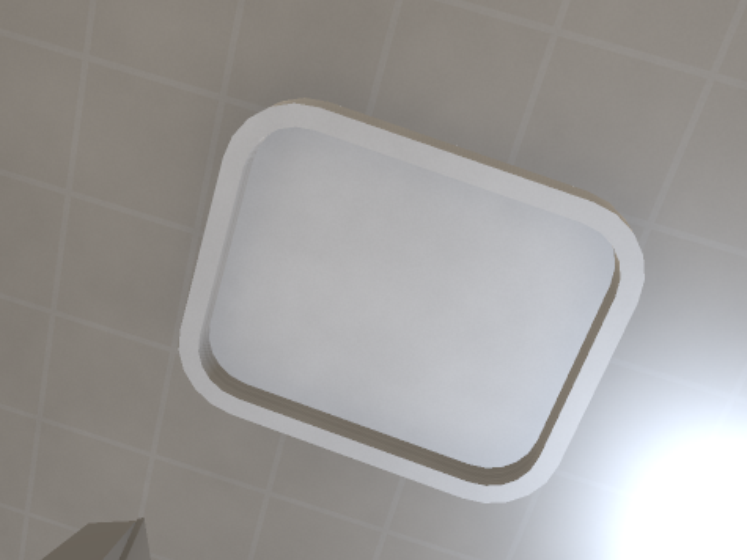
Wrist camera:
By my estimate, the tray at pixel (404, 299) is 10.1 inches from the camera.
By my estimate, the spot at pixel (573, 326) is 9.9 inches from the camera.
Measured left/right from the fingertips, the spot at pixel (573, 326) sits 2.2 inches to the right.
